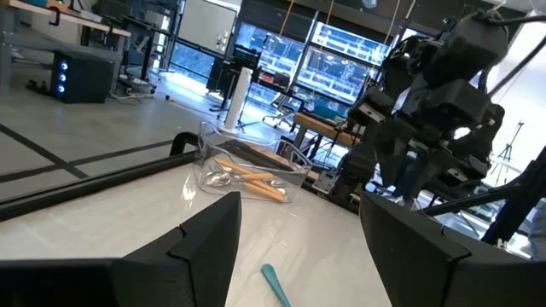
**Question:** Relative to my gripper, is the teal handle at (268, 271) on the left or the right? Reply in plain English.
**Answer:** With the gripper as reference, the teal handle at (268, 271) sits to the left.

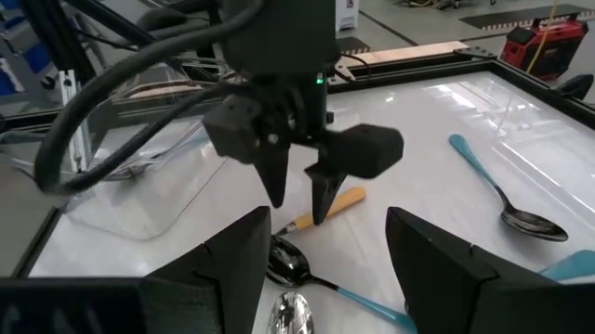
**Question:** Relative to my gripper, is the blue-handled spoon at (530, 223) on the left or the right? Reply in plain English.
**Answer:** With the gripper as reference, the blue-handled spoon at (530, 223) sits to the right.

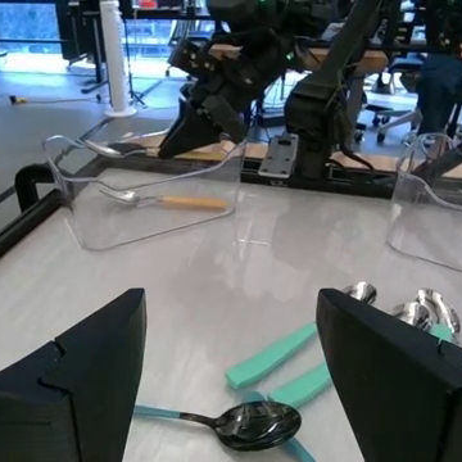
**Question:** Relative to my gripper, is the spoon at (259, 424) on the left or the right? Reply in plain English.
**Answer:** With the gripper as reference, the spoon at (259, 424) sits to the right.

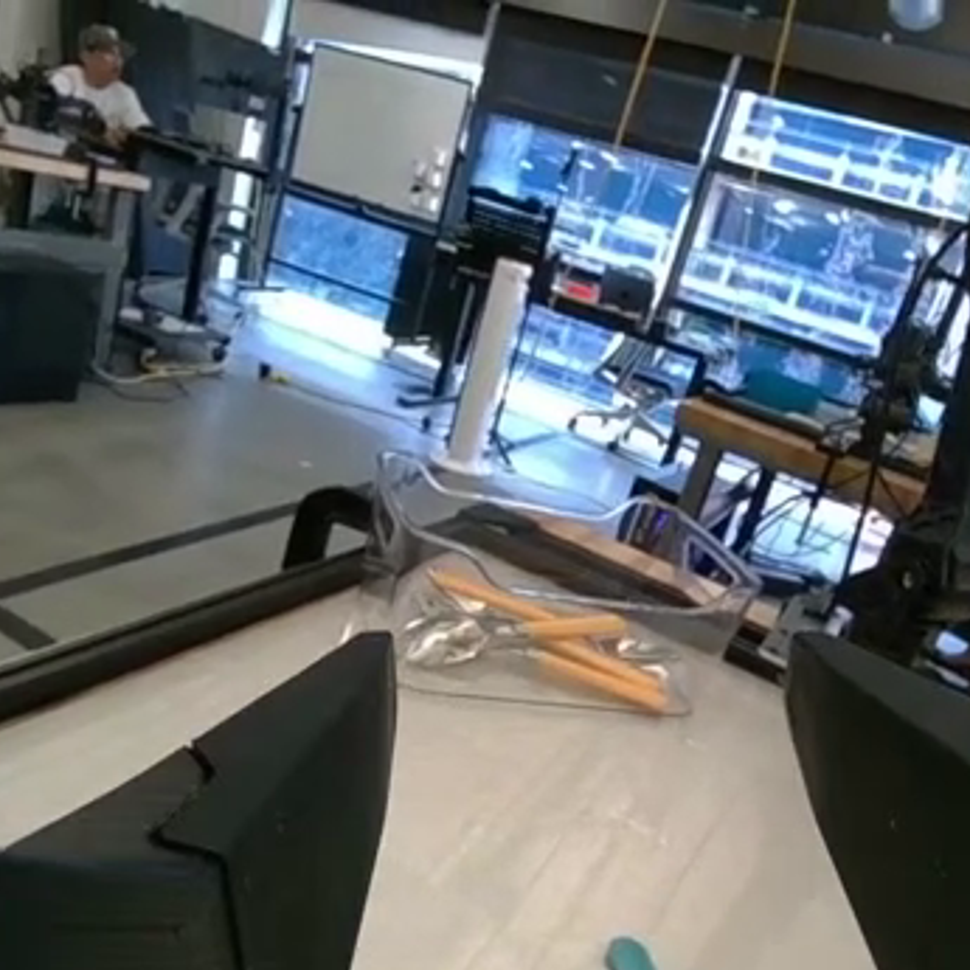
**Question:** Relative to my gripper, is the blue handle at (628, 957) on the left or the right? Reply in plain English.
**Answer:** With the gripper as reference, the blue handle at (628, 957) sits to the right.

